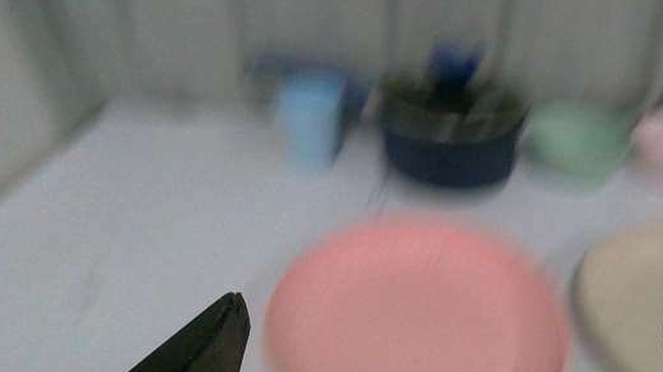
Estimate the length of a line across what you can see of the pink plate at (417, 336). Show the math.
Physical size ≈ 21.2 cm
Edges: (264, 340), (568, 340)
Size in pixels = 568 - 264 = 304 px
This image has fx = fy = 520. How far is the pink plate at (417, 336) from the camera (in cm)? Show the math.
Depth = focal length * physical size / size in pixels = 520 * 21.2 / 304 = 36.3 cm
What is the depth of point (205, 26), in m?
0.637
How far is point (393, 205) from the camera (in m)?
0.482
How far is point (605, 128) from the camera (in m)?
0.574
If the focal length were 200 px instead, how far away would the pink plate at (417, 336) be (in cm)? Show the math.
Depth = focal length * physical size / size in pixels = 200 * 21.2 / 304 = 13.9 cm
